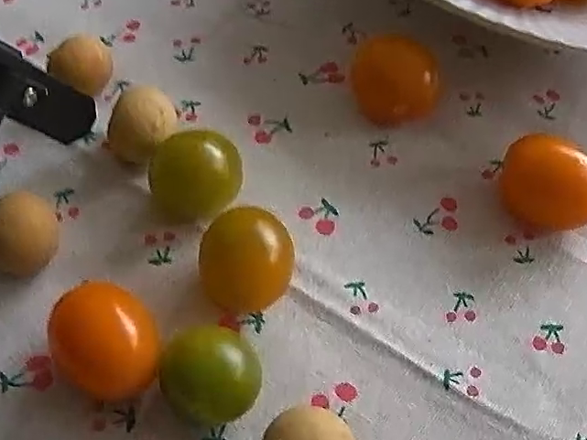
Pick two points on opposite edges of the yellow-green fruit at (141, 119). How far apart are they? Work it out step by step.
Real span ≈ 2.7 cm
Opposite edges: (113, 152), (164, 94)
Apparent span = √((164 - 113)² + (152 - 94)²) = 77 px
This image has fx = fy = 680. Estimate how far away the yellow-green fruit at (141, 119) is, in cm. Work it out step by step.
Depth = focal length · real span / apparent span = 680 · 2.7 / 77 = 23.8 cm
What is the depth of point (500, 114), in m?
0.25
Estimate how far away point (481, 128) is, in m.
0.24
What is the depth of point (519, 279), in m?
0.22
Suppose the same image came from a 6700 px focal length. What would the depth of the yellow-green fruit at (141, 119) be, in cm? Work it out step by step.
Depth = focal length · real span / apparent span = 6700 · 2.7 / 77 = 234.9 cm
